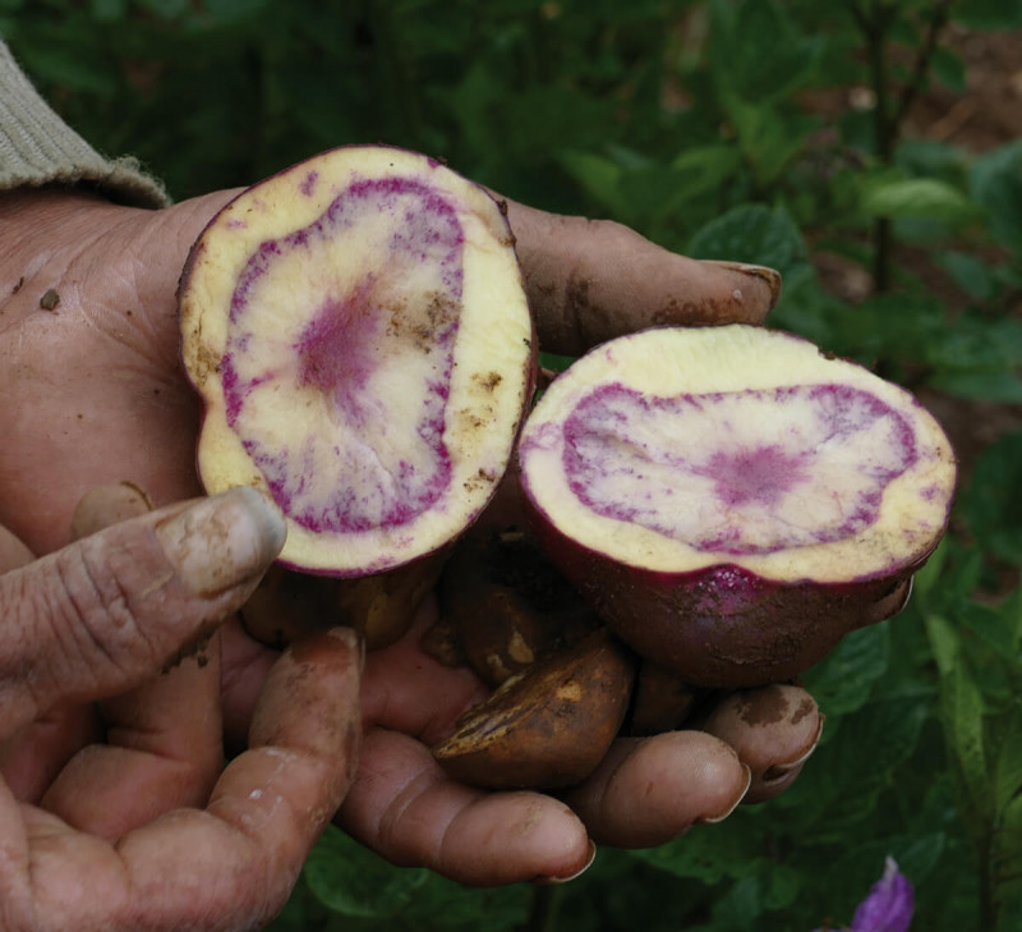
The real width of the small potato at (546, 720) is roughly 23 mm.
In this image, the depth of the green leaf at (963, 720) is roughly 354 mm.
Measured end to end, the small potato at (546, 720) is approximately 40 mm.
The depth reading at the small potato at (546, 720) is 342 mm.
